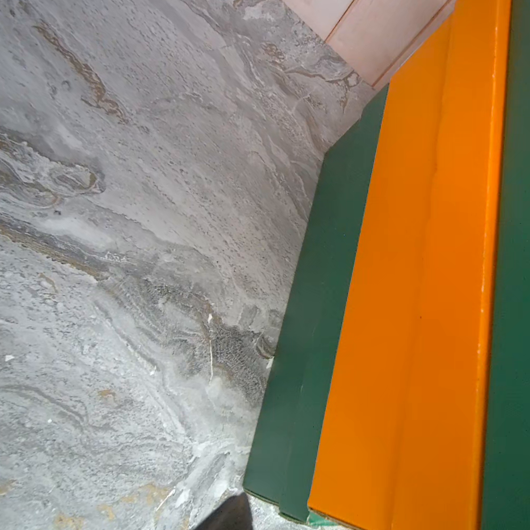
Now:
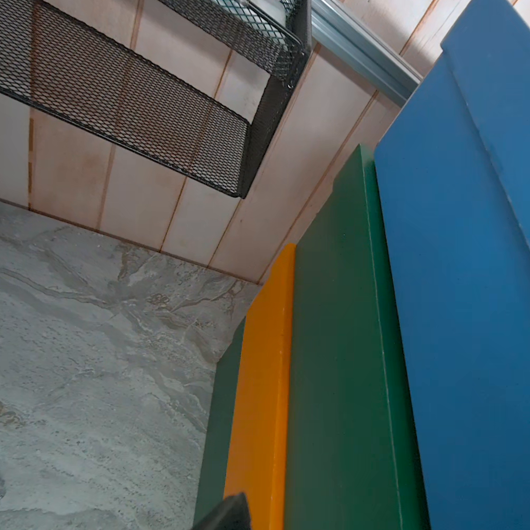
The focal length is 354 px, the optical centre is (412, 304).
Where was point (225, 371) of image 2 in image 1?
[344, 153]
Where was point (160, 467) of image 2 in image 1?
[261, 235]
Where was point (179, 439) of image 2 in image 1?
[281, 215]
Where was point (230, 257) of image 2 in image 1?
[350, 39]
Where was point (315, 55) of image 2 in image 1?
out of view
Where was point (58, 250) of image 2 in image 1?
out of view
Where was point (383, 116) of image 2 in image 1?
out of view
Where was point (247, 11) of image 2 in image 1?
out of view
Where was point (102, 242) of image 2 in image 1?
out of view
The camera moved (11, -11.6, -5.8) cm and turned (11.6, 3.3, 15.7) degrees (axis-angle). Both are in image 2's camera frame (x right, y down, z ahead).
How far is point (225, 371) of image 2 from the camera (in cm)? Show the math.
Match in image 1: (344, 153)
Lens distortion: small, but non-square pixels can throw off triangulation
Depth ≈ 42.4 cm
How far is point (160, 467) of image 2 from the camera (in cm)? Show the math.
Match in image 1: (261, 235)
Lens distortion: small, but non-square pixels can throw off triangulation
Depth ≈ 38.4 cm
